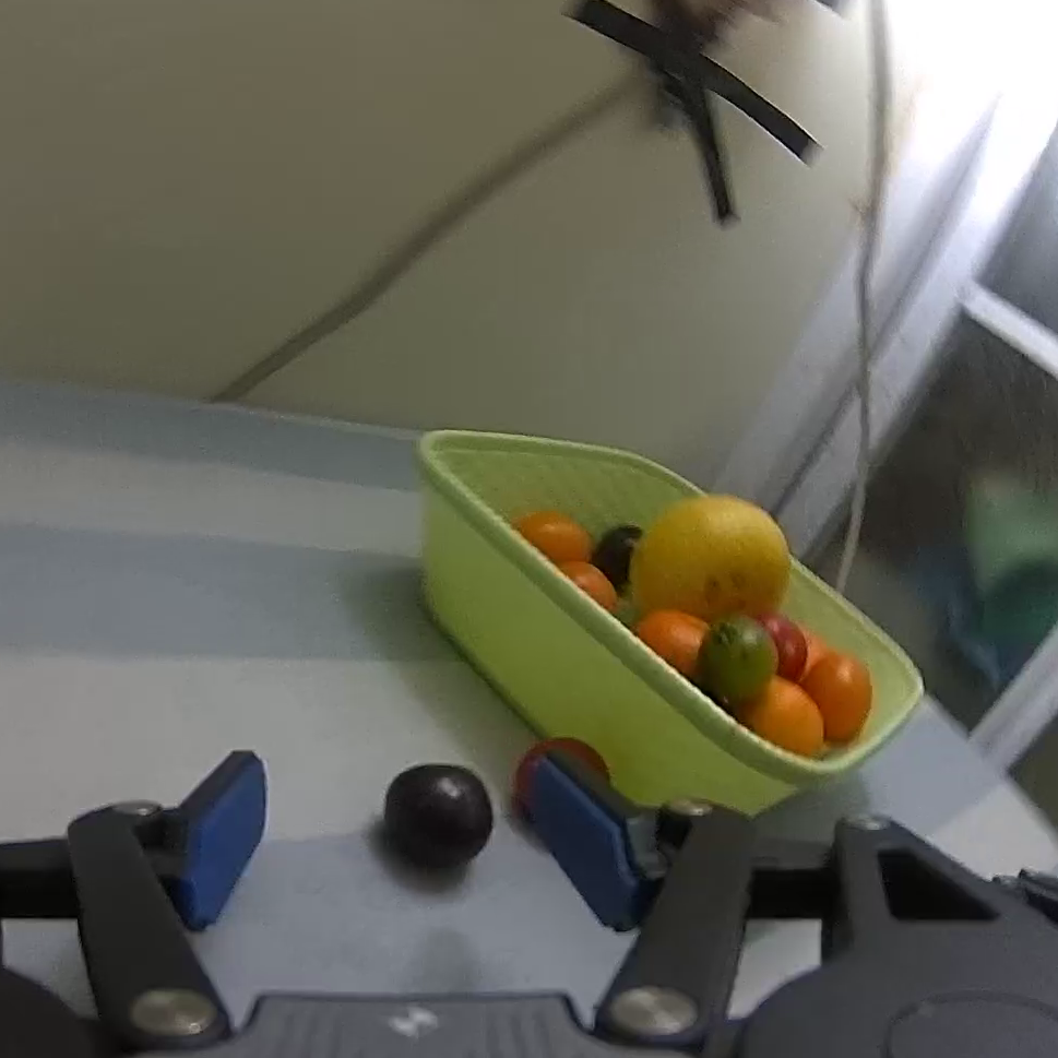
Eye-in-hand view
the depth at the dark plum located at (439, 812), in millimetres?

Approximately 180 millimetres

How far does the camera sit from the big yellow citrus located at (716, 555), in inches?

Approximately 11.5 inches

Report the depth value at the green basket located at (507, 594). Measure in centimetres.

Approximately 23.5 centimetres

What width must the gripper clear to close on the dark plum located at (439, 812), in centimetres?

Approximately 2.7 centimetres

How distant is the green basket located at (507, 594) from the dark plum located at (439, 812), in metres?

Approximately 0.076 metres

